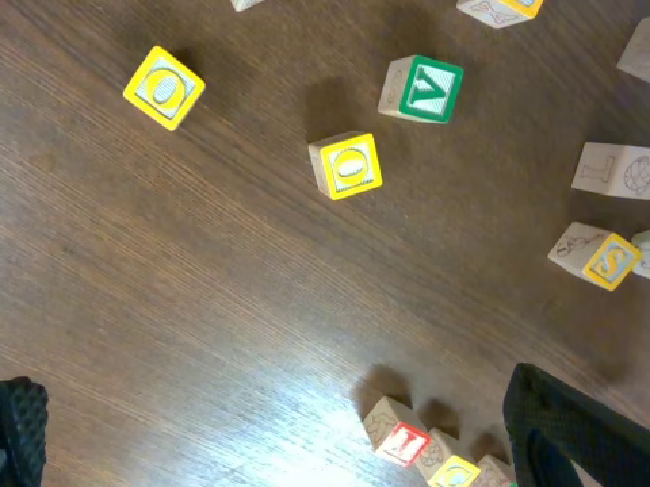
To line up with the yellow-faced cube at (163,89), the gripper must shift left.
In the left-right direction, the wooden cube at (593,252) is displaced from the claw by 0.211 metres right.
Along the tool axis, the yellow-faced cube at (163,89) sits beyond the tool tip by 0.160 metres.
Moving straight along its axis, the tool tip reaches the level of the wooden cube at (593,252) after 0.176 metres.
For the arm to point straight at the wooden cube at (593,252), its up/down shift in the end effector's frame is 0.054 metres down.
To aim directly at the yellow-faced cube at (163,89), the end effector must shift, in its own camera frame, up.
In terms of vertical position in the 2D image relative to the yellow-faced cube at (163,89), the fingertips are further down.
